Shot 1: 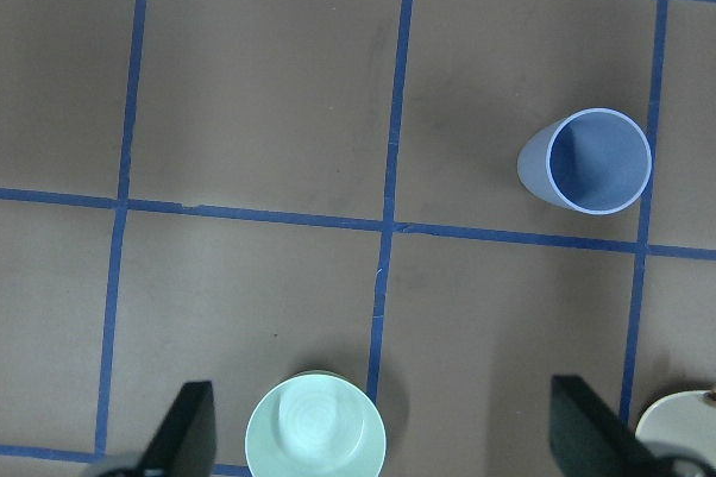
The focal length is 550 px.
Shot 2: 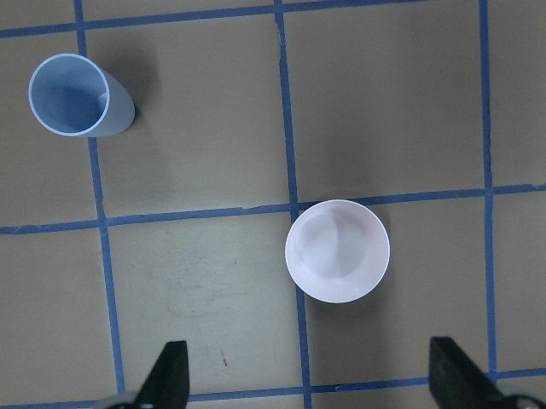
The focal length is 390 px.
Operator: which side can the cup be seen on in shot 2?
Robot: left
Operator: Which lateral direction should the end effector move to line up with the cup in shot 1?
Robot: right
